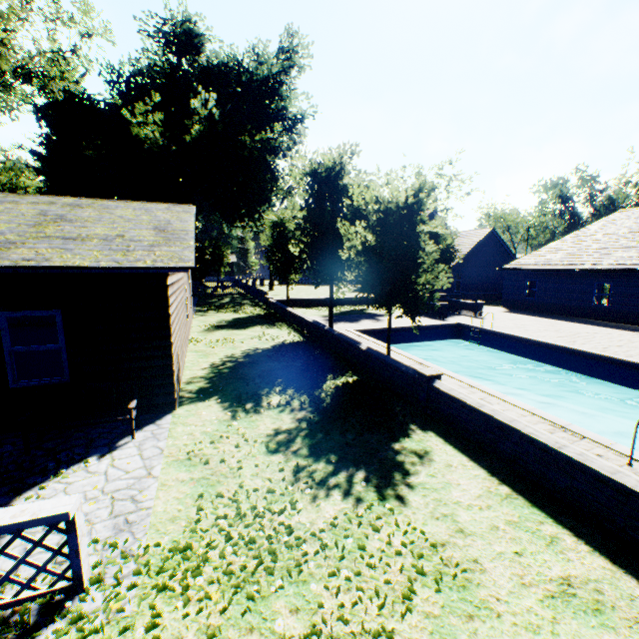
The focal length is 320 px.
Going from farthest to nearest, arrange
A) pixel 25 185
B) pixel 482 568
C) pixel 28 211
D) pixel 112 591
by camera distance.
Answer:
pixel 25 185 → pixel 28 211 → pixel 482 568 → pixel 112 591

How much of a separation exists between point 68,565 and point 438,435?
6181 millimetres

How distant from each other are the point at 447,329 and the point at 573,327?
7.10 metres

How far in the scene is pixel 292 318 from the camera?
19.6m

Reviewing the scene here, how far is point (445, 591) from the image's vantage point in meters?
3.51

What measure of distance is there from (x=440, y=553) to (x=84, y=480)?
5.54m

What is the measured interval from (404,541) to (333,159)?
49.8ft

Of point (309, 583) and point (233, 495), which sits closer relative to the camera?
point (309, 583)

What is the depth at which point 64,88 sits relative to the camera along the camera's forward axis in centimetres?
3550

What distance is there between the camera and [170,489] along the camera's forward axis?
5070 millimetres

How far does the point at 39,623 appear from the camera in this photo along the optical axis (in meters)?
3.14

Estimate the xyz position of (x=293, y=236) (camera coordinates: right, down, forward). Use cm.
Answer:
(-127, -399, 1530)

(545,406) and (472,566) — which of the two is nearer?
(472,566)

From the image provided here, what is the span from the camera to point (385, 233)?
32.7ft

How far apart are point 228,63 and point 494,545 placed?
57.7 m

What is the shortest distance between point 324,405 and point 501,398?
15.6 ft

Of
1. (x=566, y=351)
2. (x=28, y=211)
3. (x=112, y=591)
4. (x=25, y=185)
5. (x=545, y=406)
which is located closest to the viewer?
(x=112, y=591)

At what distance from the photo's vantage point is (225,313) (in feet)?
77.6

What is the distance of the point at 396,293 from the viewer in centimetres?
1076

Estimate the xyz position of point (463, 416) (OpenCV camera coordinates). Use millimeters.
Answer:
(3025, 2041, 6699)

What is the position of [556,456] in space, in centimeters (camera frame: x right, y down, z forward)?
(366, 212, 493)

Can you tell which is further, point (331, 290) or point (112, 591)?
point (331, 290)

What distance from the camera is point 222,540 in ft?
13.4
